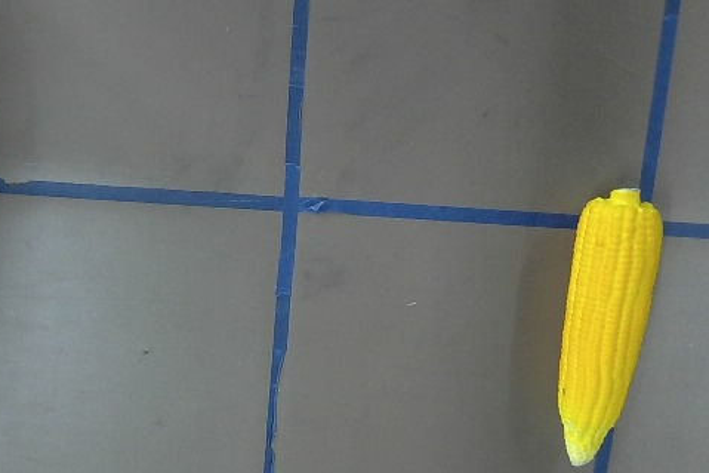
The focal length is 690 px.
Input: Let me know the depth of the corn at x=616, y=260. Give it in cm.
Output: 42.2 centimeters.
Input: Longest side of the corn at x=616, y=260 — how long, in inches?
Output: 7.3 inches.
